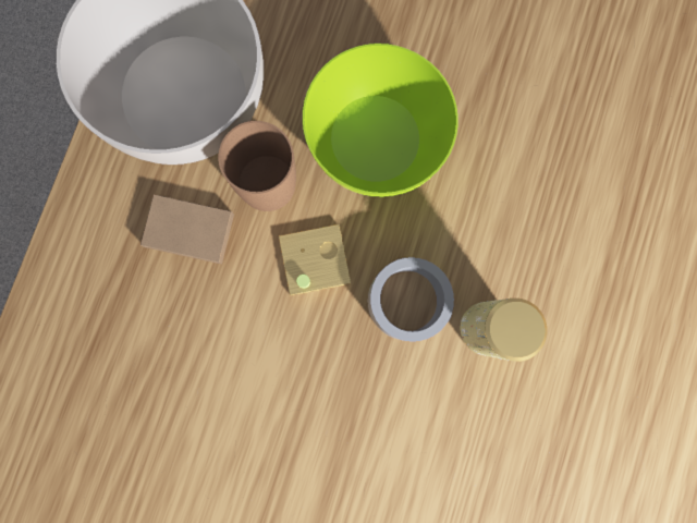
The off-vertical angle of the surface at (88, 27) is 6°.
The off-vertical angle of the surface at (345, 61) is 11°.
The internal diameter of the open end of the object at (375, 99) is 175 mm.
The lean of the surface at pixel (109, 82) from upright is 27°.
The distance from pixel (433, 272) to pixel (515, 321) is 118 mm.
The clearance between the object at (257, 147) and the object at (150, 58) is 7 mm.
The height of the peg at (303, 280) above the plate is 15 mm.
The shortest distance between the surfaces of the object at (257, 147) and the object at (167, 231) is 20 mm.
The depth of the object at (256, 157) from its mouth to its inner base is 112 mm.
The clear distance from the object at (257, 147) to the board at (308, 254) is 34 mm.
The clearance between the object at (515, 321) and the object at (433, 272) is 23 mm.
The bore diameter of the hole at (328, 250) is 22 mm.
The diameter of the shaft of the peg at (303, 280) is 15 mm.
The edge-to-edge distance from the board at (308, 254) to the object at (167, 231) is 61 mm.
